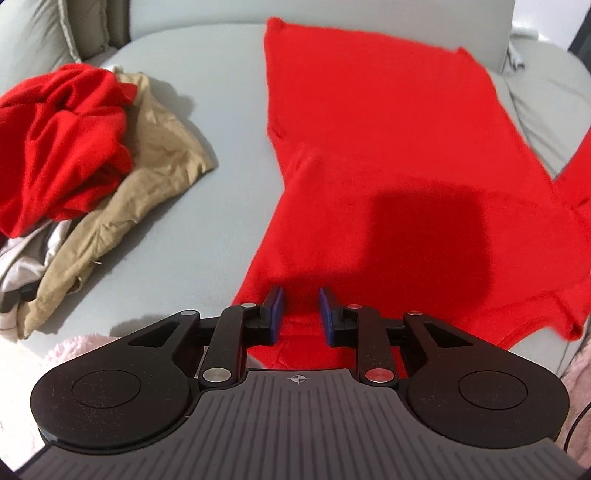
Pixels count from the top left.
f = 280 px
Operator: Which is nearest the camera out of the spot at <198, 261> and the red long-sleeved garment located at <369, 129>?
Robot: the spot at <198, 261>
Operator: How far does the camera sit from the grey sofa cushion located at <222, 92>? Use centimetres. No need to be exact. Spell it out.
Robot: thirty centimetres
Operator: Estimate the camera's range to the spot at <378, 394>. Use centimetres. No need to be exact. Spell it out.
Robot: five centimetres
Operator: How far does the camera sit from the spot at <365, 333>? Use centimetres. No need to be exact. Spell it out.
Robot: eight centimetres
Operator: Quick one: depth of the spot at <396, 203>? Use centimetres. No need to be exact. Spell it out.
Robot: twenty-one centimetres
Operator: What depth would a depth sensor at the camera report for the spot at <519, 150>? Use centimetres. No need to be exact. Spell it out.
Robot: twenty-eight centimetres
Operator: distance from camera to the spot at <205, 261>? Use centimetres. No need to be exact. Spell it out.
Robot: eighteen centimetres
